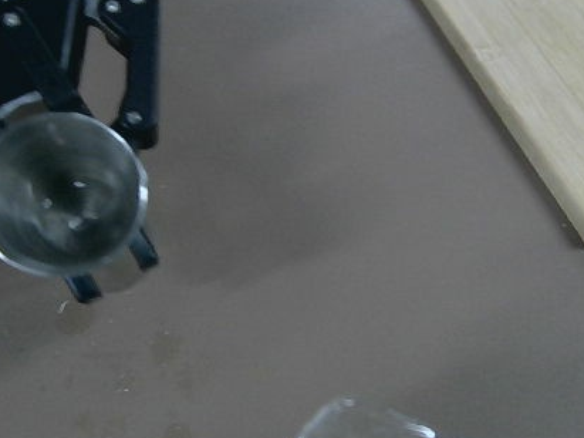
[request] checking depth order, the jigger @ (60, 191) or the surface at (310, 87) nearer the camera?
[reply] jigger @ (60, 191)
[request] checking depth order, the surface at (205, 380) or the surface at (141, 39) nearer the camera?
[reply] surface at (141, 39)
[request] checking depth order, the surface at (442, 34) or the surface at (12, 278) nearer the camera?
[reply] surface at (12, 278)
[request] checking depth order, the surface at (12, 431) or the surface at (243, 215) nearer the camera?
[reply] surface at (12, 431)
